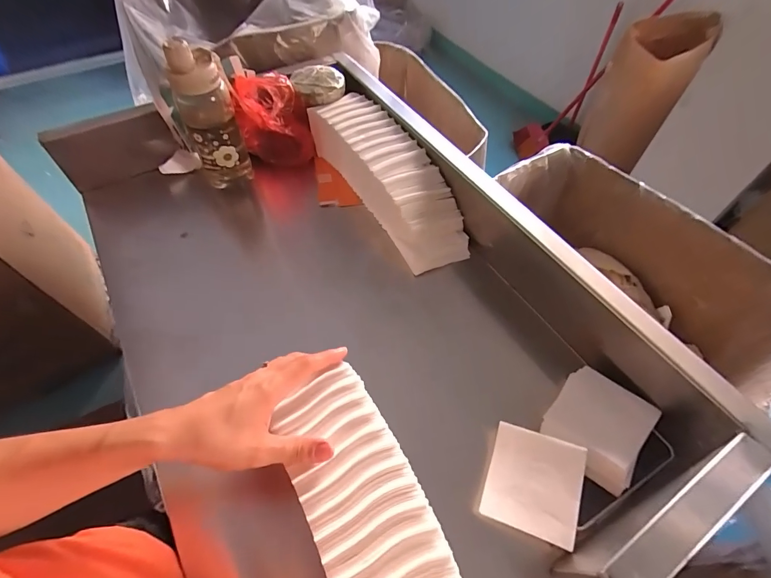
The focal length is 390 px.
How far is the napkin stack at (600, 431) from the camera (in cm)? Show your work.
Edge pixels: (544, 414), (633, 471)
Physical size ~ 11.7 cm
Size in the image = sqrt((633 - 544)**2 + (471 - 414)**2) = 106 px
Depth = focal length * physical size / size in the image = 390 * 11.7 / 106 = 43.0 cm
